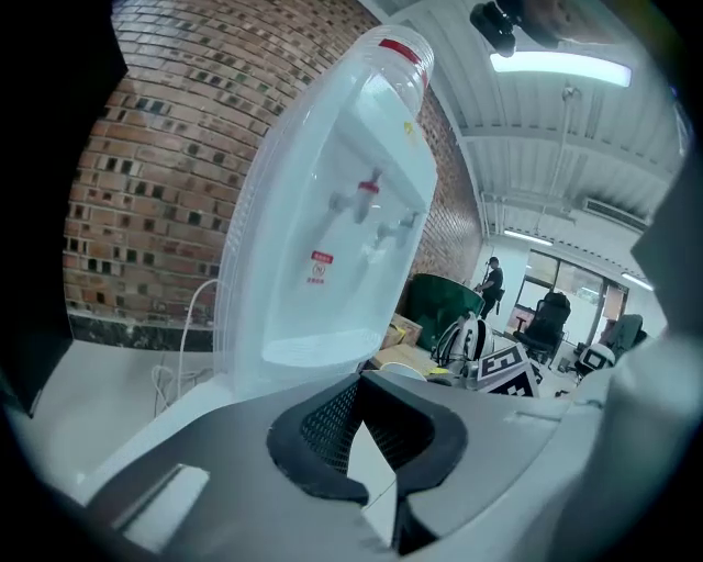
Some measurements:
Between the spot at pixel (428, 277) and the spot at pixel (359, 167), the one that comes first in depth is the spot at pixel (359, 167).
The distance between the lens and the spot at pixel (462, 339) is 82.6 centimeters.
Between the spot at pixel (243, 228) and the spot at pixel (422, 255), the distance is 165.4 centimeters.
